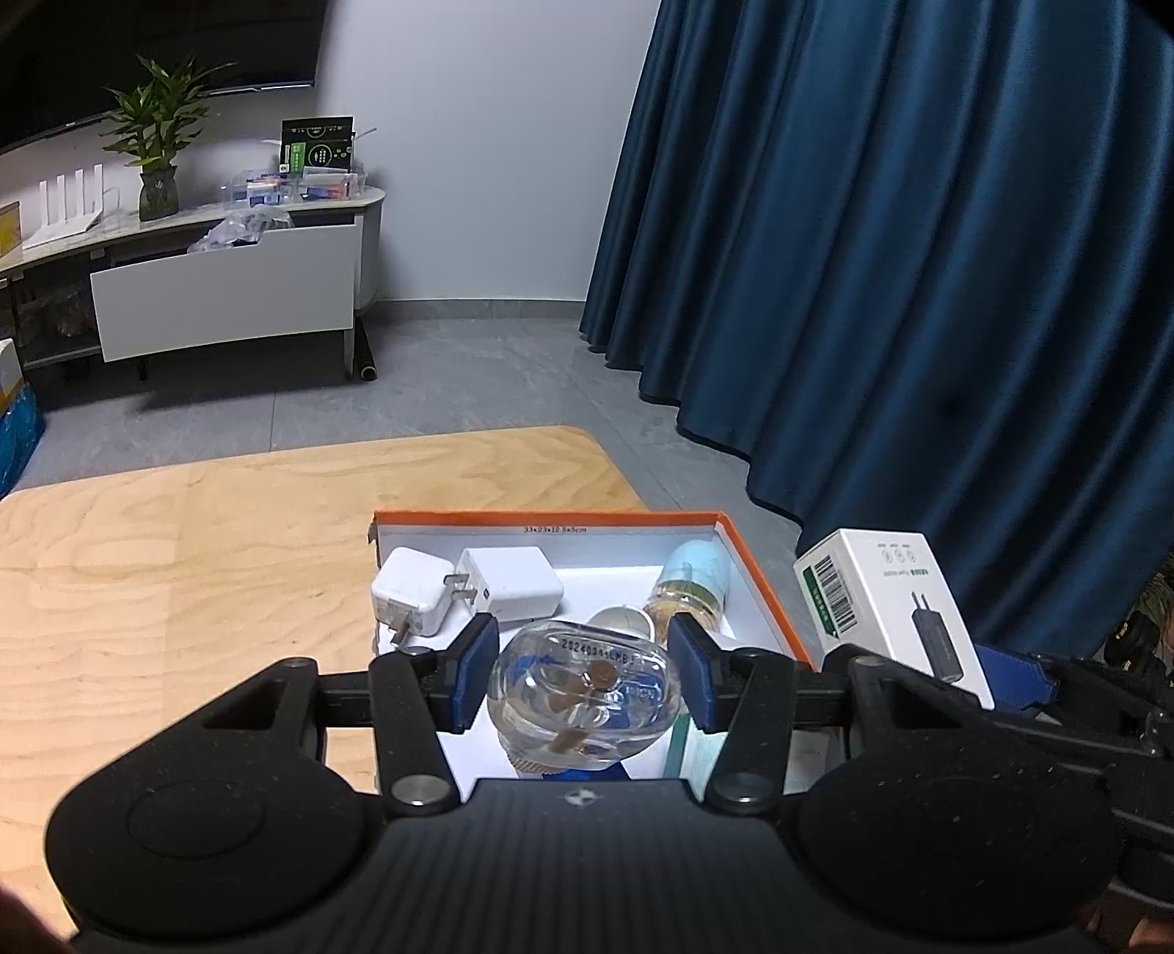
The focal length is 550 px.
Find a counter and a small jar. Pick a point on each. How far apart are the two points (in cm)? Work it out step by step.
Counter: at (184, 558), depth ~ 30.5 cm
Small jar: at (689, 588), depth ~ 31.1 cm
Gap in the image plane ~ 33.9 cm
Depth gap = 31.1 - 30.5 = 0.6 cm
Total distance = sqrt(gap in the image plane**2 + depth gap**2) = sqrt(33.9**2 + 0.6**2) = 33.9 cm
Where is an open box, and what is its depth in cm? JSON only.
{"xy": [757, 584], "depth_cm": 33.2}
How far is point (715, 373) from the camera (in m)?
1.265
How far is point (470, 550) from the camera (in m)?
0.317
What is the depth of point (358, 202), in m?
1.032
